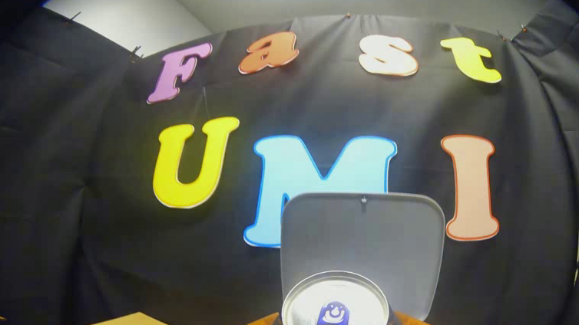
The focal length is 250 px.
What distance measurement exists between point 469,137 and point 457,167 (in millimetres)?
116

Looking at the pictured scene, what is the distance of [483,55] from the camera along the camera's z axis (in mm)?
630

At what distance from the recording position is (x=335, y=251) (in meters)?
0.23

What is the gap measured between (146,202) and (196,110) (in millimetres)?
372

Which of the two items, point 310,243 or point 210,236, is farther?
point 210,236

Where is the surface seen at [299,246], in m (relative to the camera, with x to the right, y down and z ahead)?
(0.008, 0.099, 0.242)

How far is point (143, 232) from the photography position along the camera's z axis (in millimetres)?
652

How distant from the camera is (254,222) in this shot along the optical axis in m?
0.59

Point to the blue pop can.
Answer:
(334, 320)

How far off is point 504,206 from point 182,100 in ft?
3.53

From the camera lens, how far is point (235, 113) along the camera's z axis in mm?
744

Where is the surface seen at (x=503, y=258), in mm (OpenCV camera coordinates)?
(526, 247, 388)

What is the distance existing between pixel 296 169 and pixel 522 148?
656mm

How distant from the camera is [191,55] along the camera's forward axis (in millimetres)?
894

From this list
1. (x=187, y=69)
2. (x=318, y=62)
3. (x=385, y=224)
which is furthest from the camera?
(x=187, y=69)

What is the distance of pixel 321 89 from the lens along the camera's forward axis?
702 millimetres

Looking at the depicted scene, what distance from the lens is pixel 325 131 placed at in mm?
635

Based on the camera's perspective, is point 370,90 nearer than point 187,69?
Yes
